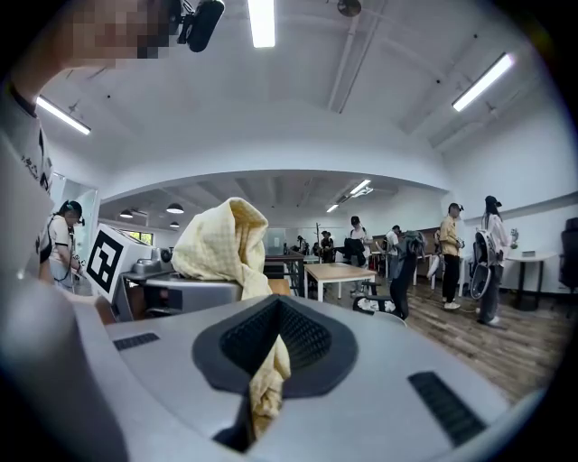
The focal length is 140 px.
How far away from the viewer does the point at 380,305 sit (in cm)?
94.0

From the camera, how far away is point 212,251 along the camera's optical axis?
14.1 cm

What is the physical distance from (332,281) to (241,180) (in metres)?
4.255

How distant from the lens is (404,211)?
319.8cm

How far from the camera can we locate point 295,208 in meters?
6.085

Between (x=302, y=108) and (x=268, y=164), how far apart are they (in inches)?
47.47

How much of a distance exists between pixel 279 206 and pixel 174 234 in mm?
5650

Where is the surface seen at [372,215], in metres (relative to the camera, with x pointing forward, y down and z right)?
(4.650, -0.592, 3.362)

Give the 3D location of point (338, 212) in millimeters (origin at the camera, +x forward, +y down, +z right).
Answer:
(5570, -780, 2308)

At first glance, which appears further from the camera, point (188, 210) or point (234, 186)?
point (188, 210)

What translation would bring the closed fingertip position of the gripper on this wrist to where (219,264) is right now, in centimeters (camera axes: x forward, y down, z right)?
(3.5, -1.5, -6.5)

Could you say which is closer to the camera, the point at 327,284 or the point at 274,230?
the point at 327,284

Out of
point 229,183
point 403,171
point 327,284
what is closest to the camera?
point 403,171

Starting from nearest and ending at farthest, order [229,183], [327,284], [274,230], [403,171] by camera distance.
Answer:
[403,171], [327,284], [229,183], [274,230]

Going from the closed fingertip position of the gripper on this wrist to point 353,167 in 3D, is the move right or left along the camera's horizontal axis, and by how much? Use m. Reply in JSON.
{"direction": "right", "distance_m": 0.980}

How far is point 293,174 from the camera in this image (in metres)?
1.810

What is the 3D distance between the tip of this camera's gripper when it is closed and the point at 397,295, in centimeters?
153.8

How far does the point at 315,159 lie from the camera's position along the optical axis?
169.7cm

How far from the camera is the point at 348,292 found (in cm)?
260.5

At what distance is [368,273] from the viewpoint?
4.809 ft

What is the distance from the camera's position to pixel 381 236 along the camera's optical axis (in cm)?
397.5

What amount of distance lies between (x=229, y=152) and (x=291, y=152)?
2.820ft

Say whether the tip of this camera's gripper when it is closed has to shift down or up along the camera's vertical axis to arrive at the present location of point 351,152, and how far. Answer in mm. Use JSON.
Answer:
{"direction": "up", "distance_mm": 1192}

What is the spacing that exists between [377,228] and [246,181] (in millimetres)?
4953

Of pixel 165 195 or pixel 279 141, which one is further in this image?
pixel 165 195

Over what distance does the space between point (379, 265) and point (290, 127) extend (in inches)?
186.01

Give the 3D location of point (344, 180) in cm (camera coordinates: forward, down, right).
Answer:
(420.4, -167.2, 202.2)
